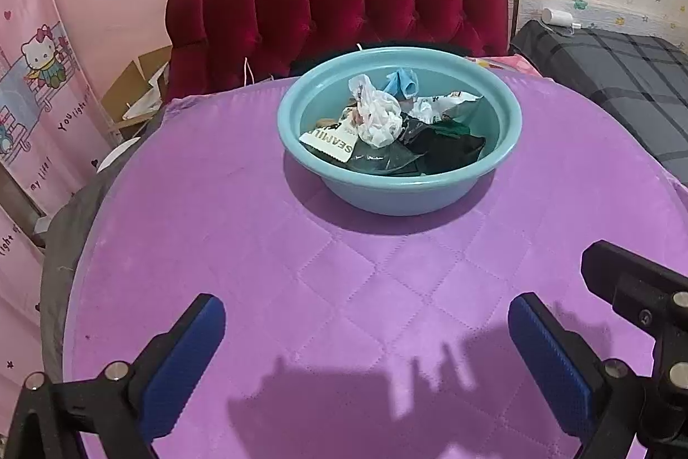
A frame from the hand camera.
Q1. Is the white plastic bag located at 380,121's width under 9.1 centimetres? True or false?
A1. true

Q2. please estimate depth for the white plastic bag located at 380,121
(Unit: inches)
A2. 14.1

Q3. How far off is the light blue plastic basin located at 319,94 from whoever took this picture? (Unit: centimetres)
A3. 41.8

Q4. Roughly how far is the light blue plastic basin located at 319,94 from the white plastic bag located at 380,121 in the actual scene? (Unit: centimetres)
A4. 10.8

